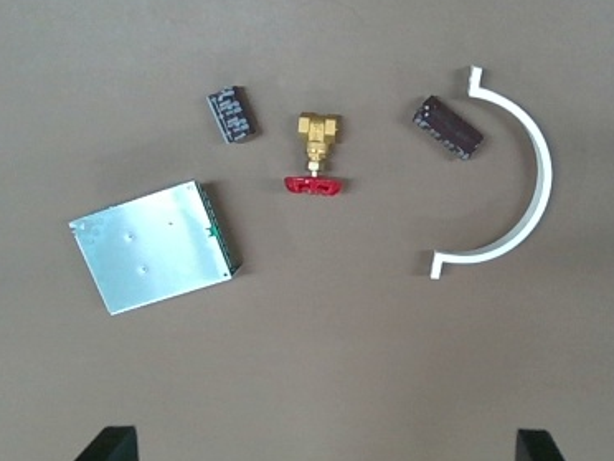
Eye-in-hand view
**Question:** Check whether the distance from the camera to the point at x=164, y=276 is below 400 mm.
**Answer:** No.

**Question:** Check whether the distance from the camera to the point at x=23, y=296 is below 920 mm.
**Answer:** Yes.

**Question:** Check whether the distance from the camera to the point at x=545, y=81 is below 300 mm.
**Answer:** No.

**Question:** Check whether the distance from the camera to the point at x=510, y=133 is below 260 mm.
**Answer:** No.

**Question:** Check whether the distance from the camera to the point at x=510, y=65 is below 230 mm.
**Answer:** No.

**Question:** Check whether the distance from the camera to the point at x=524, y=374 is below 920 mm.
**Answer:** Yes.

